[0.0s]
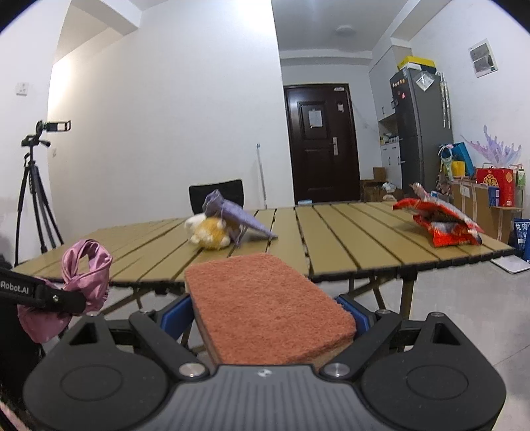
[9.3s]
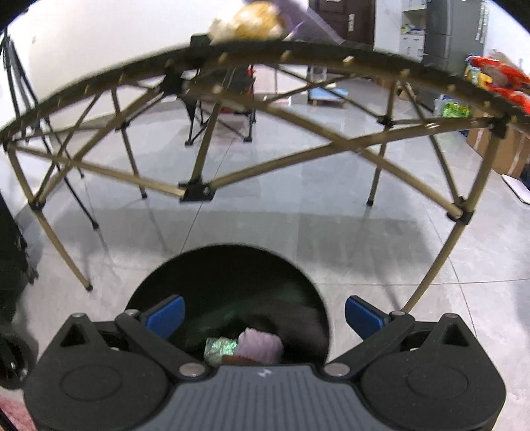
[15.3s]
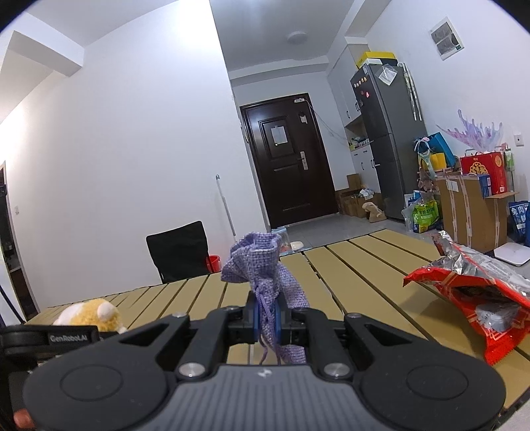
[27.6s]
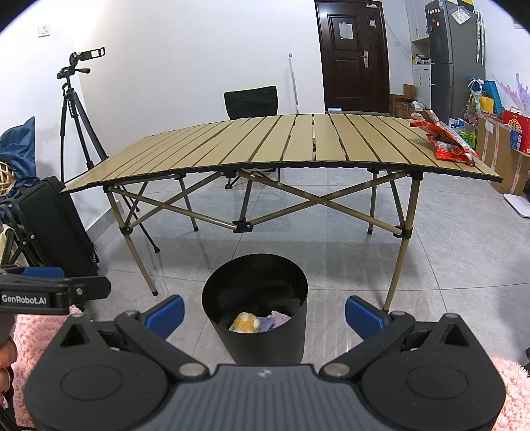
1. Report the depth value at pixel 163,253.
It's about 1.1 metres away.
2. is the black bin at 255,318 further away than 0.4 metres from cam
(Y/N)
Y
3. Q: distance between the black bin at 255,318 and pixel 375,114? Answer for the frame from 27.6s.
Just about 4.1 metres.
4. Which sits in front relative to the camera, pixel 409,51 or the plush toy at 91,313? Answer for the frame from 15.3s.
It looks like the plush toy at 91,313 is nearer.
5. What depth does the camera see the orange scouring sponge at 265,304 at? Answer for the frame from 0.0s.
0.1 metres, roughly.
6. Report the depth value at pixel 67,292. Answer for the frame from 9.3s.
About 0.5 metres.
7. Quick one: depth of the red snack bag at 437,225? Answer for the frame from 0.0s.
Close to 0.3 metres.
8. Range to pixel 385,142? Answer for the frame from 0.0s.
Looks like 3.6 metres.
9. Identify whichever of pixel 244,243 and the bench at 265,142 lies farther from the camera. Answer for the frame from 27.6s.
Looks like pixel 244,243.
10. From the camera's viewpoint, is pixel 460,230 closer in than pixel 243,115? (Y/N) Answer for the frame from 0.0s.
Y
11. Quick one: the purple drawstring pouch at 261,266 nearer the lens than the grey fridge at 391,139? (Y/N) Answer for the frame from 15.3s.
Y
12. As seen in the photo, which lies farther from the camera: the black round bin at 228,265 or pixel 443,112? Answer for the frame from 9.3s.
Pixel 443,112 is farther.
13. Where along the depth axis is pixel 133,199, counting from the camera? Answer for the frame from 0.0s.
Estimated at 2.0 metres.
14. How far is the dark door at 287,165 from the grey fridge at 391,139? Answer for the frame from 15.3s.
The distance is about 2.0 metres.
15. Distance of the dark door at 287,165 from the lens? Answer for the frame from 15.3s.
Depth: 3.9 metres.
